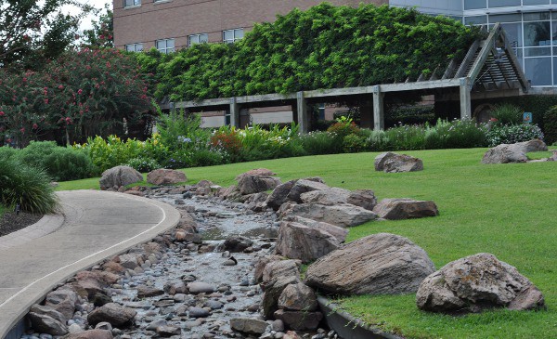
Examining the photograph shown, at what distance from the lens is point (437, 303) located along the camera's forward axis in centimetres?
518

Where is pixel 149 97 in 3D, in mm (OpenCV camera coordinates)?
(-6222, -3504, 37938)

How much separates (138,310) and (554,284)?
3.49m

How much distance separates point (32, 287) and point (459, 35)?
85.1 ft

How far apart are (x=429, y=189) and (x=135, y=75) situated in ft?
86.7

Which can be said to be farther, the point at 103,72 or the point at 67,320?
the point at 103,72

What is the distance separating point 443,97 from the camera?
35188 mm

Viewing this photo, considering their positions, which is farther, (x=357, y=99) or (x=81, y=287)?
(x=357, y=99)

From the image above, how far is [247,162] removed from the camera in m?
24.2

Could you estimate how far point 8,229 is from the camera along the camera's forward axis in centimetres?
1052

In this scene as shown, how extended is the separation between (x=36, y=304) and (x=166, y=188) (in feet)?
38.3

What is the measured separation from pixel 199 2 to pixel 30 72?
18.1 metres

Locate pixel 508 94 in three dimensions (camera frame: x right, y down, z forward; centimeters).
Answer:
(984, -322, 3359)

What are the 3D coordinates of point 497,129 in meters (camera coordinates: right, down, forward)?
(7.06, -1.29, 25.33)

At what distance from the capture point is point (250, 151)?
24.8 meters

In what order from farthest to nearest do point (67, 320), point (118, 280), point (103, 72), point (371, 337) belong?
point (103, 72) → point (118, 280) → point (67, 320) → point (371, 337)

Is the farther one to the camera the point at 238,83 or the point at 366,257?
the point at 238,83

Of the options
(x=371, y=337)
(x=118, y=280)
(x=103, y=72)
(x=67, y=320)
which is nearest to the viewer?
(x=371, y=337)

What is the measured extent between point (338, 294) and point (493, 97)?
29564 mm

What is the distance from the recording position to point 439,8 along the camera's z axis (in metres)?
39.3

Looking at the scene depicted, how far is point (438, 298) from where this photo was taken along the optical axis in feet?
17.0

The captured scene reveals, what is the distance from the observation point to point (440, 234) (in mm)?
8320

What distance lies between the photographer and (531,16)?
39031mm
